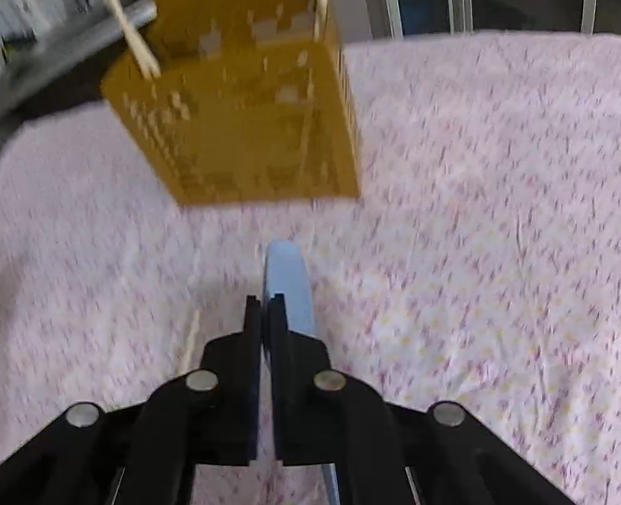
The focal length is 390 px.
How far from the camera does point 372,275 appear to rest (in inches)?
9.56

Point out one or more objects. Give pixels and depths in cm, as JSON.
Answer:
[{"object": "pink floral cloth", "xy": [543, 232], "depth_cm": 22.7}, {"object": "grey-blue spoon", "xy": [291, 276], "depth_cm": 13.7}]

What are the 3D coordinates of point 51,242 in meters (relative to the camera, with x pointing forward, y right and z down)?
(0.322, -0.256, -0.003)

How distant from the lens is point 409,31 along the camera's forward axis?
3.699 feet

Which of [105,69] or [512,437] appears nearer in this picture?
[512,437]

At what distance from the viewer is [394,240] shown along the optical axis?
253 millimetres

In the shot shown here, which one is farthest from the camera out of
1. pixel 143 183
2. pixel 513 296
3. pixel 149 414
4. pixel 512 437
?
pixel 143 183

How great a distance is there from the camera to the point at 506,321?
0.206 m

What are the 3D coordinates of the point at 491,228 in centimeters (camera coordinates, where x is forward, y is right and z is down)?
(23.9, 12.2, -1.3)

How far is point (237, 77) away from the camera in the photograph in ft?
0.649

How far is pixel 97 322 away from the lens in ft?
0.863

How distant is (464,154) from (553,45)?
0.214m

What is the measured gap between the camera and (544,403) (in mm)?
175

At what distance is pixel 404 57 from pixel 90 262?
0.366 m

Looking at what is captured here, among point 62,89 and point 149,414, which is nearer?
point 149,414

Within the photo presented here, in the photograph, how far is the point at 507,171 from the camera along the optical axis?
0.258m

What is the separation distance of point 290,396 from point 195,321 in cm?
18.3

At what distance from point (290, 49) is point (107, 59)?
0.879 meters
